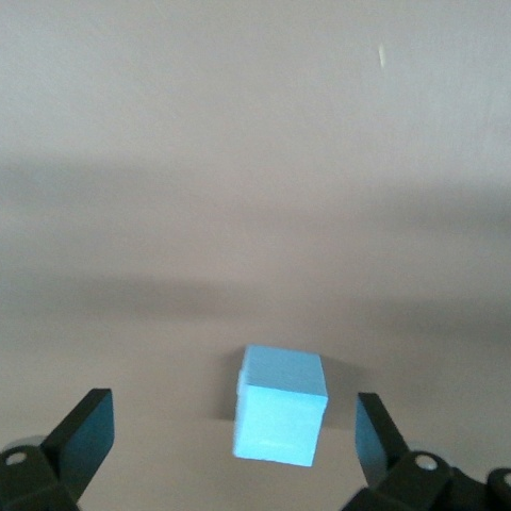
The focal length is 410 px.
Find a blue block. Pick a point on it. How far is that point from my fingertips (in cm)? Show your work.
Where the fingertips would meet: at (235, 416), depth ≈ 16.4 cm
Blue block: at (281, 418), depth ≈ 27.2 cm
Ahead = object depth - fingertip depth = 27.2 - 16.4 = 10.8 cm
Right of the fingertips ≈ 2.4 cm
Down from the fingertips ≈ 4.3 cm
Distance = sqrt(ahead^2 + right^2 + down^2) = sqrt(10.8^2 + 2.4^2 + 4.3^2) = 11.9 cm
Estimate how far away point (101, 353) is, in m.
0.320
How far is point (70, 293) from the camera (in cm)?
30.5
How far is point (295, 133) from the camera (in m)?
0.268
